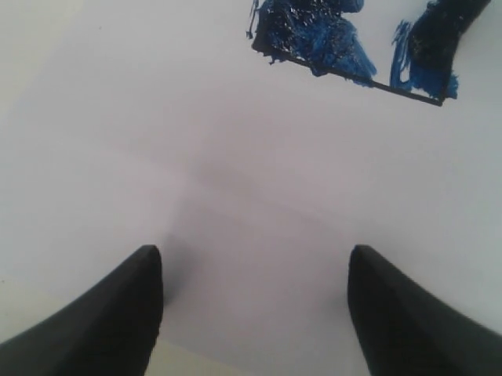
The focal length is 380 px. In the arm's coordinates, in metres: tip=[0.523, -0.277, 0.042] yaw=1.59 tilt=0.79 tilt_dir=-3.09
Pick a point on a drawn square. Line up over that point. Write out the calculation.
Drawn square: pixel (329, 40)
Where the gripper would land: (255, 278)
Offset right in the picture ≈ 0.033 m
Offset up in the picture ≈ 0.099 m
Picture right, in the arm's axes = (cos(yaw), sin(yaw)) = (cos(1.59), sin(1.59)) = (-0.019, 1.000)
Picture up, in the arm's axes = (-sin(yaw), cos(yaw)) = (-1.000, -0.019)
Move = offset right × picture right + offset up × picture up = 0.033 × (-0.019, 1.000) + 0.099 × (-1.000, -0.019) = (-0.100, 0.031) m
New position = tip + move = (0.523, -0.277) + (-0.100, 0.031) = (0.423, -0.246) m
Length of the move = √((-0.100)² + 0.031²) = 0.105 m
Lined up already (within 0.02 m)? 0.105 ≥ 0.02, so no
